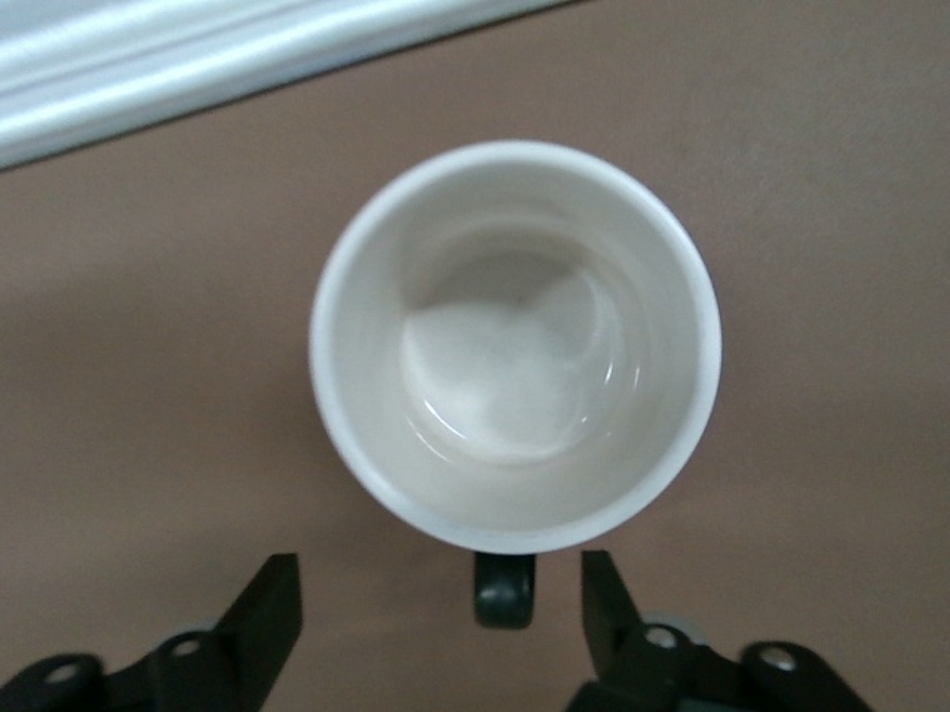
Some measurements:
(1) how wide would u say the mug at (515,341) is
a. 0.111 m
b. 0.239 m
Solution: a.
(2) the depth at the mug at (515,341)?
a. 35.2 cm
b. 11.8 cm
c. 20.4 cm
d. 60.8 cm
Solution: c.
